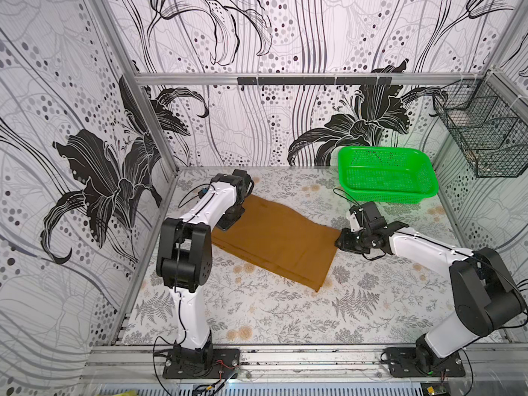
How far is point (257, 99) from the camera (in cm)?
102.1
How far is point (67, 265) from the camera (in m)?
0.69
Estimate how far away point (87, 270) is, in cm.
76.2
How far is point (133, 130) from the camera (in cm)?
96.5
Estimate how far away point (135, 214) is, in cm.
98.4
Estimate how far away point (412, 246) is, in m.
0.58
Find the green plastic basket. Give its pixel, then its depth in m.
(369, 174), 1.211 m
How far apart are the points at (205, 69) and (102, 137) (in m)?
0.39
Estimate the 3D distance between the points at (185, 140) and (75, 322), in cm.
71.8
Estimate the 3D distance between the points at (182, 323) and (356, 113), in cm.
90.9
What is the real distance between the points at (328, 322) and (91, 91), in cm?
94.1
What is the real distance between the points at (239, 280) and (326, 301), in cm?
29.0
